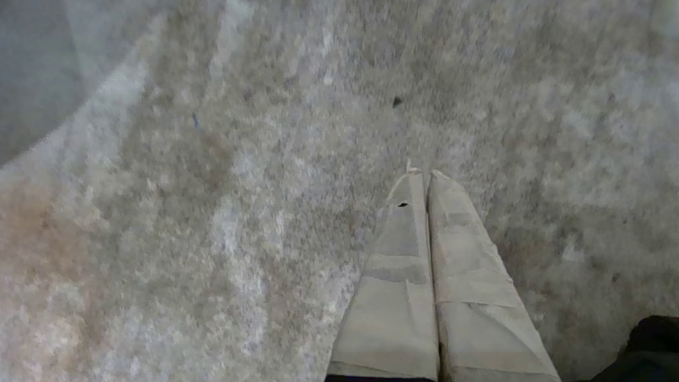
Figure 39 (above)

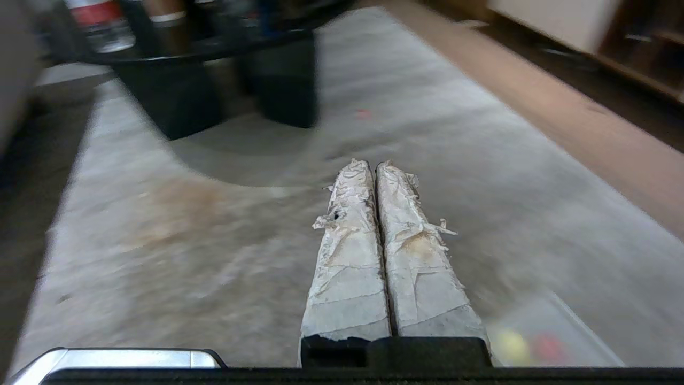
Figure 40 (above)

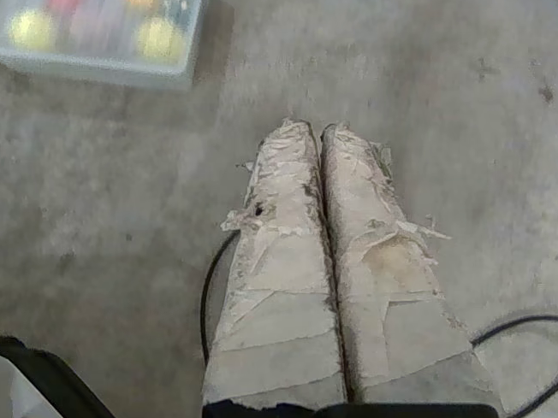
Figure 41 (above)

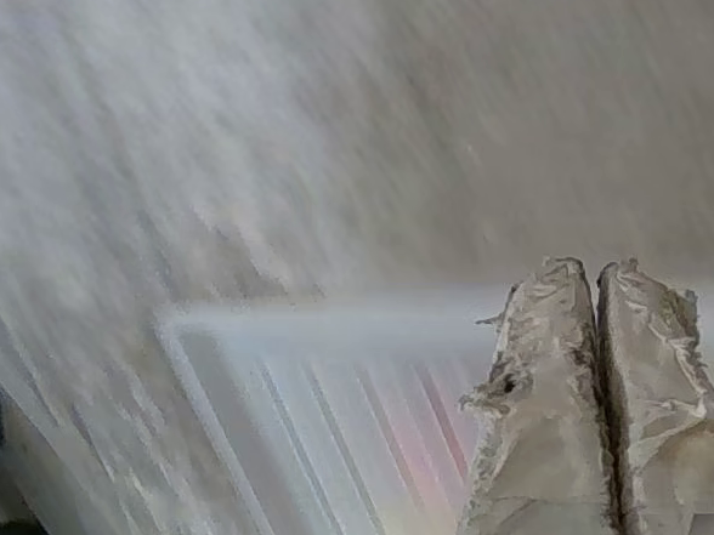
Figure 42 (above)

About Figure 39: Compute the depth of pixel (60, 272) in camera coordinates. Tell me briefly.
I'd estimate 23.7in.
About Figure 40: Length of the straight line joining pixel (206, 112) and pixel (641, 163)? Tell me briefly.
roughly 55.7in
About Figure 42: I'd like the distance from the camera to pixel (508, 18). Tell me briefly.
10.7in or so.
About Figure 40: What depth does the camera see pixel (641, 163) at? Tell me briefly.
40.4in.
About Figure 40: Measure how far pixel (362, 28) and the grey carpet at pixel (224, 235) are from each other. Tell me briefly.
Best guess: 57.6in.
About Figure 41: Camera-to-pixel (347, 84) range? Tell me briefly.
The camera is 27.3in from pixel (347, 84).
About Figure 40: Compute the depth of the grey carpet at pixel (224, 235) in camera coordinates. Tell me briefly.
Its depth is about 36.1in.
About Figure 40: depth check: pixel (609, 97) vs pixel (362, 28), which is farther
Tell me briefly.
That would be pixel (362, 28).
